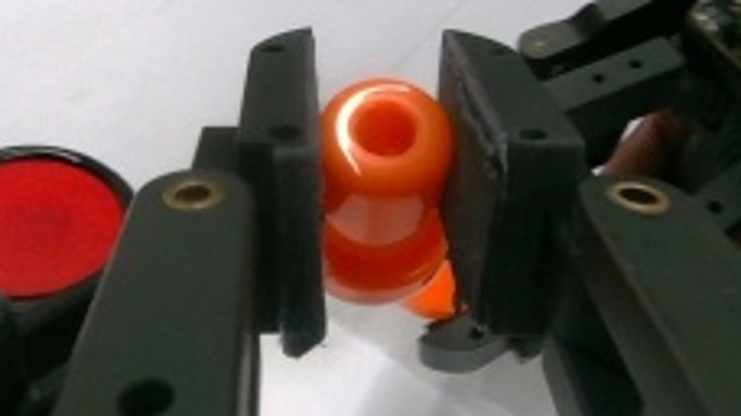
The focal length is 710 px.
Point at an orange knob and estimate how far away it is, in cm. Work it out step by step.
Location: (388, 131)
Edge pixels: (386, 79), (386, 300)
Size in pixels = 300 - 79 = 221 px
Actual size ≈ 3.3 cm
Depth = focal length · actual size / size in pixels = 710 · 3.3 / 221 = 10.6 cm
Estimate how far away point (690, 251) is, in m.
0.066
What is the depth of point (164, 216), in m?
0.072
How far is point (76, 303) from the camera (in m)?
0.076
